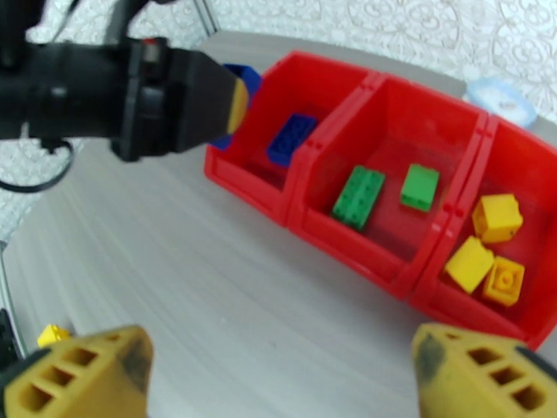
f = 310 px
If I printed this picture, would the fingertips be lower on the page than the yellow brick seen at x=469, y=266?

yes

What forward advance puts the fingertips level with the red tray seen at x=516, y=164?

6.4 inches

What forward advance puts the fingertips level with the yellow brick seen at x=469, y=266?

3.9 inches

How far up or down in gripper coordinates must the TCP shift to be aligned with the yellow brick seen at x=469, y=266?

2.4 inches down

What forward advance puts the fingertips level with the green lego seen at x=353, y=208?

7.1 inches

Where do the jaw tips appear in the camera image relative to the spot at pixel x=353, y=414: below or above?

above

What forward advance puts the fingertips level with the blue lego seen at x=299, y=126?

11.4 inches

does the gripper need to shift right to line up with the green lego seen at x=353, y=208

yes

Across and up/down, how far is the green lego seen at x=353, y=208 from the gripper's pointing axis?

2.3 inches right; 2.1 inches down

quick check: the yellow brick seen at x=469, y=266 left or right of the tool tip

right

